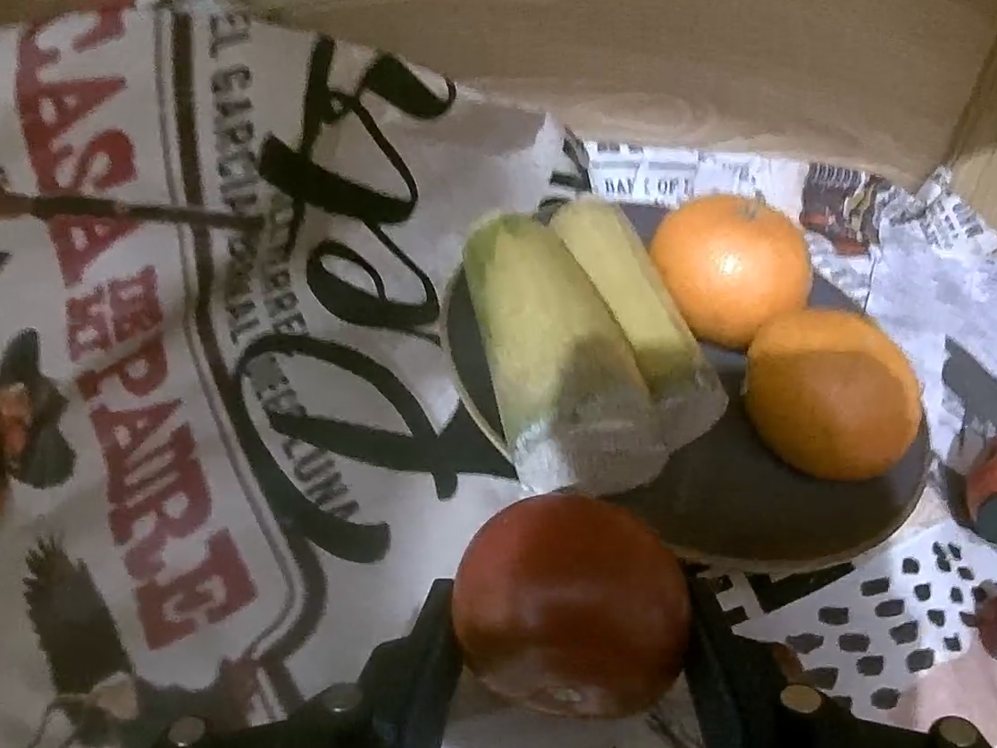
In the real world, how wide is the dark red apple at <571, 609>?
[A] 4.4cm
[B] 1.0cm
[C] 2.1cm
A

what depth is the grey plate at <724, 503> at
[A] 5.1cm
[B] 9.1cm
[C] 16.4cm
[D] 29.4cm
C

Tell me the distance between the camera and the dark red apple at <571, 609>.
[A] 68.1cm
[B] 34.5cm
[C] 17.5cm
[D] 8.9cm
D

